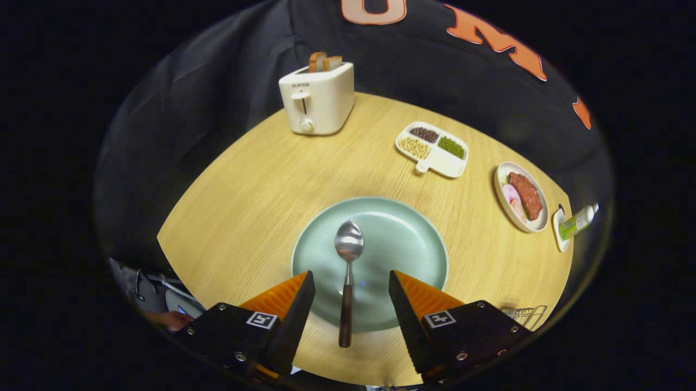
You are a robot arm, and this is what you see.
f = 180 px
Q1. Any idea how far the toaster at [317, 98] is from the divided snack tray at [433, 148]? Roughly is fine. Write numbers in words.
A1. twenty-eight centimetres

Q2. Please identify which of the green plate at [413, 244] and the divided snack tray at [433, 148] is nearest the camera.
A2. the green plate

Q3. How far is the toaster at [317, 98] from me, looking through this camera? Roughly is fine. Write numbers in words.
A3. twenty-eight centimetres

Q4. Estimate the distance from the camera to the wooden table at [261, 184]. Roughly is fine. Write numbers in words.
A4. thirty-two centimetres

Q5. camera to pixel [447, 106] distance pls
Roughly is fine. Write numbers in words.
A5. forty-nine centimetres

